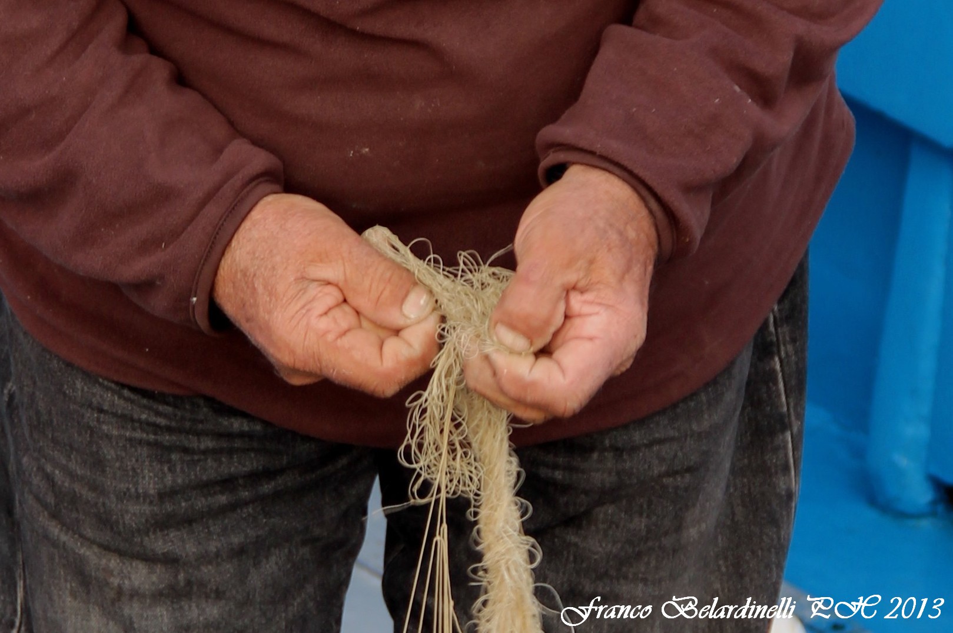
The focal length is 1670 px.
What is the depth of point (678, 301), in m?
0.952
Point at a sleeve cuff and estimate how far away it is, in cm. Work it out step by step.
Position in the image: (215, 252)
Endpoints: (196, 325), (255, 180)
Apparent span = √((255 - 196)² + (325 - 180)²) = 157 px
Physical span ≈ 7.7 cm
Depth = focal length × physical span / apparent span = 1670 × 7.7 / 157 = 81.9 cm
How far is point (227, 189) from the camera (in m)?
0.817
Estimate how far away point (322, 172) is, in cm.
88.0
